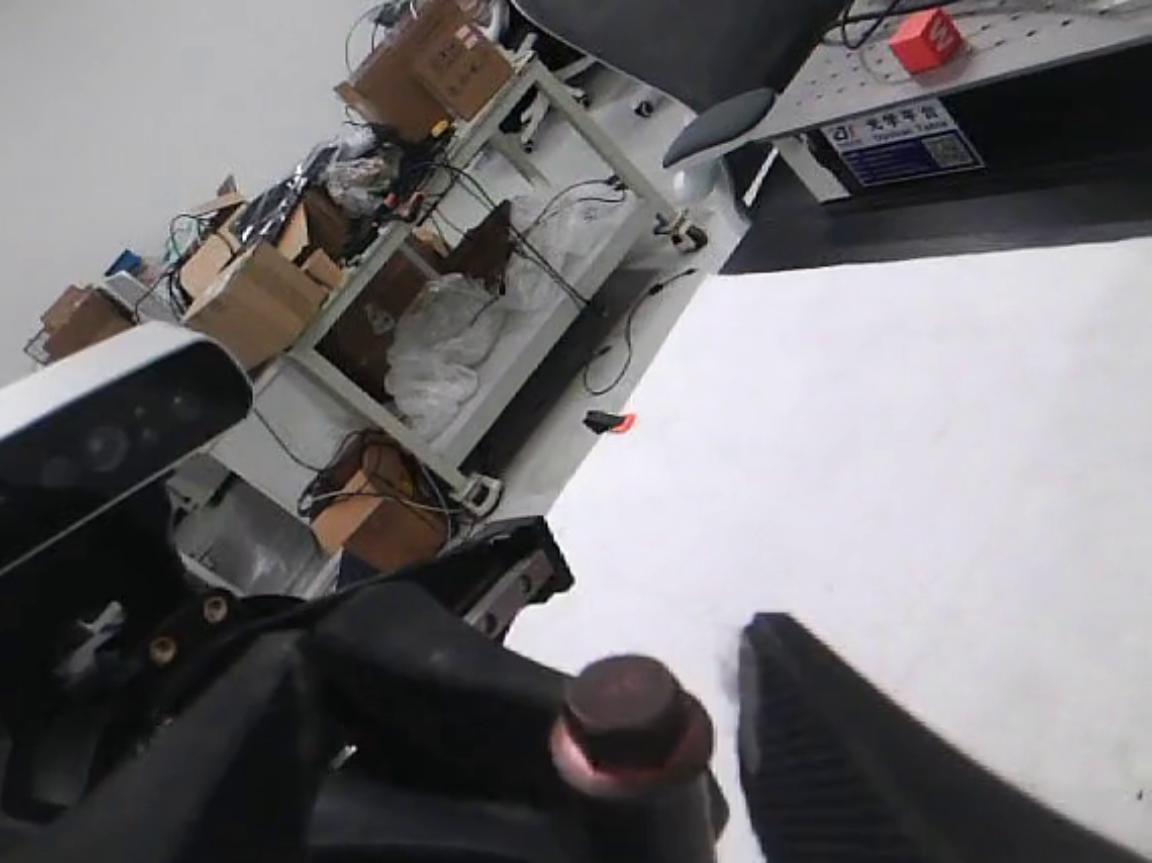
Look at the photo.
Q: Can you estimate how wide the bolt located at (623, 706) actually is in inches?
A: Something like 0.6 inches.
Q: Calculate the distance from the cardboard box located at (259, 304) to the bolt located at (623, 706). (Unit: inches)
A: Somewhere around 83.0 inches.
